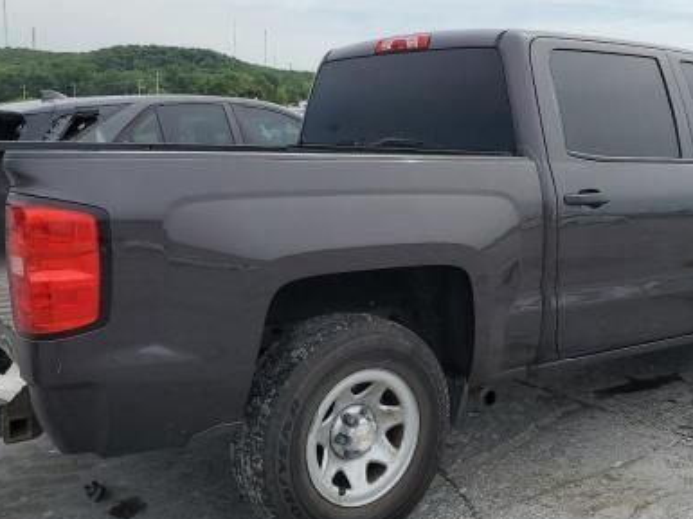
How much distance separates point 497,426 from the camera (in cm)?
431

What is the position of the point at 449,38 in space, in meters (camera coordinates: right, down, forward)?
(0.45, -0.97, 3.87)

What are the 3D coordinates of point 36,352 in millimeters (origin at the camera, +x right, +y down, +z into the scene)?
(-865, 262, 2547)

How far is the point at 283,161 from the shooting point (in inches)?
111

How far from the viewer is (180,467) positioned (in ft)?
12.9

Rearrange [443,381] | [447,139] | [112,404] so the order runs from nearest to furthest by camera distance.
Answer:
[112,404] < [443,381] < [447,139]

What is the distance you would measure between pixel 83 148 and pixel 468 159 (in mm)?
1330

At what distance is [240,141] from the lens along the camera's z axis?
808 centimetres

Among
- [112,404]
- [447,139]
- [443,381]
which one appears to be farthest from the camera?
[447,139]

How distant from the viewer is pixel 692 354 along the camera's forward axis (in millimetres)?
5483

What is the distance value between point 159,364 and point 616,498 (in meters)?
1.91

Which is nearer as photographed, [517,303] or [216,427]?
[216,427]

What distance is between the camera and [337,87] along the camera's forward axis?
14.7 feet

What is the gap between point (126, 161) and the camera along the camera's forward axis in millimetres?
2582

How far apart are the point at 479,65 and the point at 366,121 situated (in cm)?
72

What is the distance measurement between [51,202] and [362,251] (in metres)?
0.99

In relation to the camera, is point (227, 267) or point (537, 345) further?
point (537, 345)

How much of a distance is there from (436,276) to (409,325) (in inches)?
10.4

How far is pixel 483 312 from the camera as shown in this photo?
3.30 m

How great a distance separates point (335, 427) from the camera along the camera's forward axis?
10.0ft

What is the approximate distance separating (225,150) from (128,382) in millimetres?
878

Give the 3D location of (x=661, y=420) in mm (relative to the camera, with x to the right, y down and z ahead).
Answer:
(1593, 815, 4311)

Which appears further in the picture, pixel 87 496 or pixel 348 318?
pixel 87 496
